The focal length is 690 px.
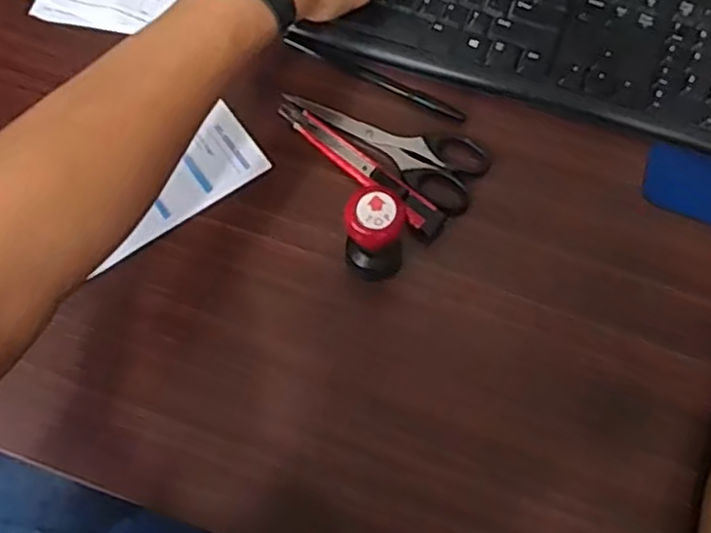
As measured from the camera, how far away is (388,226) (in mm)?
396

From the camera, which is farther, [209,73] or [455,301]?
[455,301]

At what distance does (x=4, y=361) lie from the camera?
0.329 m

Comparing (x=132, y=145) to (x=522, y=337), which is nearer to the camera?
(x=132, y=145)

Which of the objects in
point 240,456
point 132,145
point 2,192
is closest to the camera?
point 2,192

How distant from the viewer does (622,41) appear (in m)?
0.494

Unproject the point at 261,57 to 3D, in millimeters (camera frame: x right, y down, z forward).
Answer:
(-71, -159, 521)

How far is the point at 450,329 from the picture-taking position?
461mm

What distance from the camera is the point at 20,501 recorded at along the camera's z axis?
582 millimetres

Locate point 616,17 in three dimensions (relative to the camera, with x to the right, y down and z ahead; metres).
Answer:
(0.193, -0.184, 0.498)

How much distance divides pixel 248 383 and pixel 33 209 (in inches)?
6.99

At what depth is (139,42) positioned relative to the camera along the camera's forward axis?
36.5cm

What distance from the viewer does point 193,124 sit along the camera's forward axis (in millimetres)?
384

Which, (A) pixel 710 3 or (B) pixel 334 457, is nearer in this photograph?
(B) pixel 334 457

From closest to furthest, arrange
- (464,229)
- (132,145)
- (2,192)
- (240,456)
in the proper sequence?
(2,192) < (132,145) < (240,456) < (464,229)

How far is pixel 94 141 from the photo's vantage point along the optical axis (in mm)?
336

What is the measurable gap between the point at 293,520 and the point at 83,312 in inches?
7.40

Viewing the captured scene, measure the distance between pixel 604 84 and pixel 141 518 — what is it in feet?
1.616

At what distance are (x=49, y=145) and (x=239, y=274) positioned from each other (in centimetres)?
16.5

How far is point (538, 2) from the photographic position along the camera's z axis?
0.507 metres

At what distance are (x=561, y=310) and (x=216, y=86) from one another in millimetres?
262

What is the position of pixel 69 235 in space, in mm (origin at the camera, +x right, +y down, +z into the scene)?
(-136, -15, 334)

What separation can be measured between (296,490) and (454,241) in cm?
19.2
